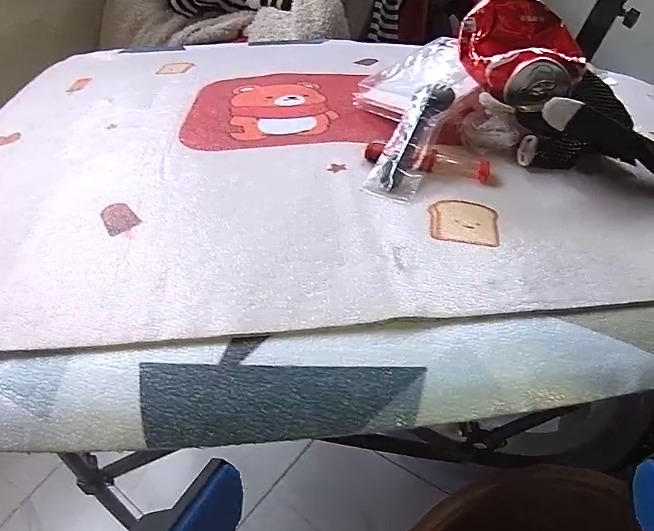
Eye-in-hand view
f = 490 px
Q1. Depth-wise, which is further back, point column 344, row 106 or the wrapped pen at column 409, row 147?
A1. Point column 344, row 106.

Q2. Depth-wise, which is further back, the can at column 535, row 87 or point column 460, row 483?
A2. Point column 460, row 483.

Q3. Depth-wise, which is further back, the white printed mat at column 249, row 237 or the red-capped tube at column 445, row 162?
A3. The red-capped tube.

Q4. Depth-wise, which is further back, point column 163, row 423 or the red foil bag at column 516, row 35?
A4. The red foil bag at column 516, row 35.

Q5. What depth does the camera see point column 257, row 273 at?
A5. 9.1 in.

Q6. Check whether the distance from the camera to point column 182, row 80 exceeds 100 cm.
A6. Nope.

